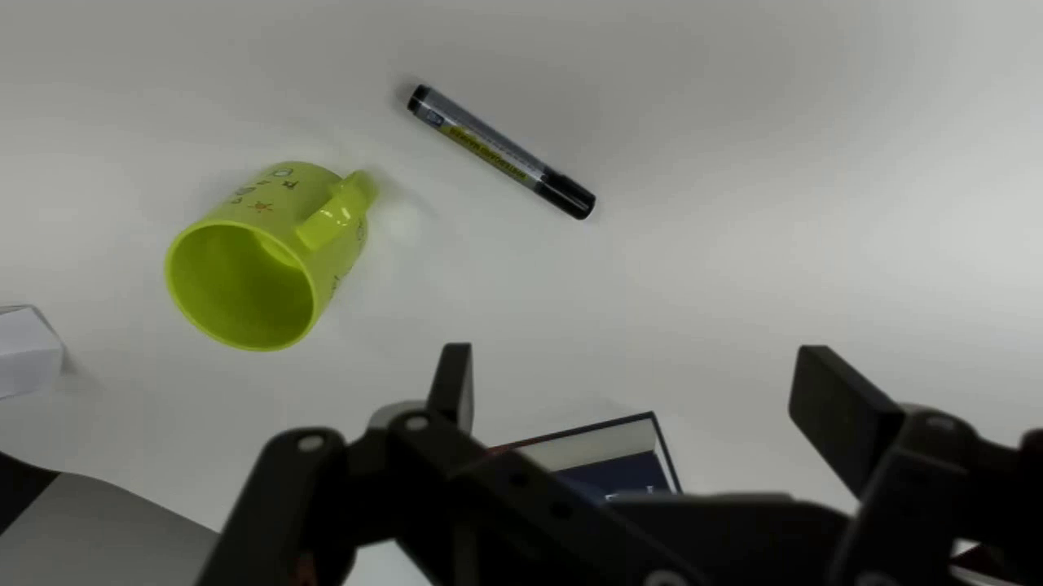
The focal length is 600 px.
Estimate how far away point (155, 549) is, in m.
0.847
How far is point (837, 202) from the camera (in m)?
0.376
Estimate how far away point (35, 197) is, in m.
0.421
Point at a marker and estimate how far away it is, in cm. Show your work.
Pixel: (501, 152)
Opposite edges: (411, 94), (591, 212)
Size in the image = √((591 − 411)² + (212 − 94)²) = 215 px
True size ≈ 12.8 cm
Depth = focal length × true size ÷ size in the image = 600 × 12.8 ÷ 215 = 35.7 cm
